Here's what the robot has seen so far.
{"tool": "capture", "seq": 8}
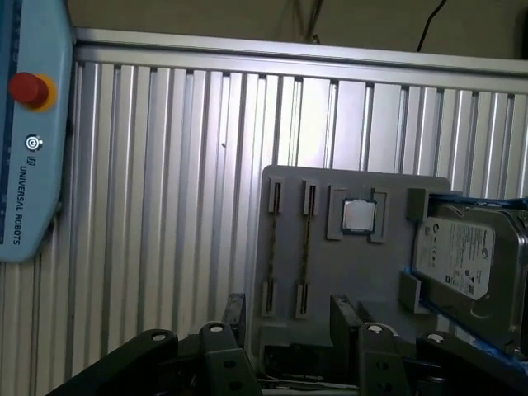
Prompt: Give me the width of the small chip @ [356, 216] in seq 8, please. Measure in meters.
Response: 0.034 m

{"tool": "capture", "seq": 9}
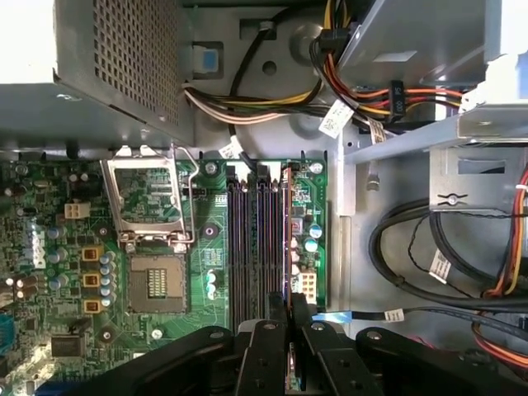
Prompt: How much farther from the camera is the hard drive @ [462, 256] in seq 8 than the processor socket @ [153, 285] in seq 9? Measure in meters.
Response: 0.045 m

